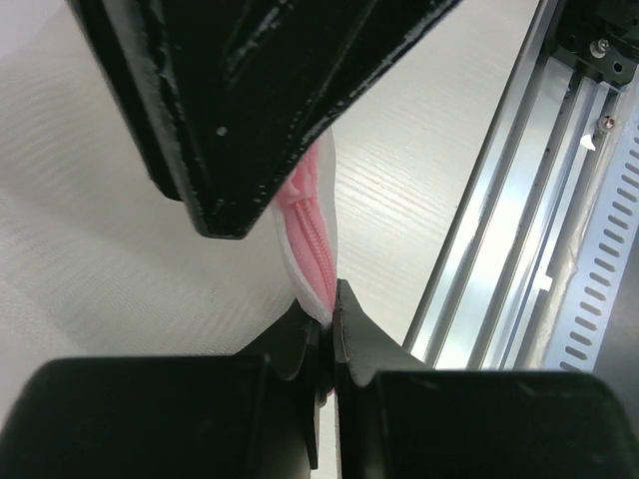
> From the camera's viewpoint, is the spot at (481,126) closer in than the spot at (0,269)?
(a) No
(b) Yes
a
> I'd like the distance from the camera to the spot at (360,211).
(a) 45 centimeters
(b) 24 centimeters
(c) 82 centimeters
b
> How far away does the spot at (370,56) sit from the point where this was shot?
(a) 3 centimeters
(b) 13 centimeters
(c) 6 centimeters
c
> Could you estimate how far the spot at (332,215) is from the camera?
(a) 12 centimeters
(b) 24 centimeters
b
